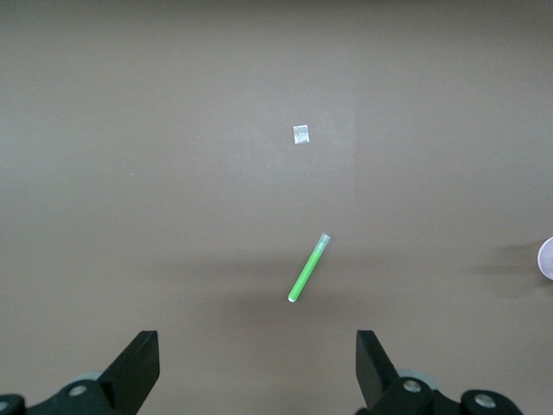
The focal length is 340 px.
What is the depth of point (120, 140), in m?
0.58
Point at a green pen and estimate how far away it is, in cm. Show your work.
Pixel: (315, 255)
Endpoints: (290, 301), (326, 235)
Size in the image = √((326 − 290)² + (301 − 235)²) = 75 px
Actual size ≈ 13.0 cm
Depth = focal length × actual size ÷ size in the image = 340 × 13.0 ÷ 75 = 58.9 cm
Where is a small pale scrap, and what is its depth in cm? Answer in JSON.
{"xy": [300, 130], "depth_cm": 56.3}
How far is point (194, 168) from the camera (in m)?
0.57
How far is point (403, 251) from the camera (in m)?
0.57
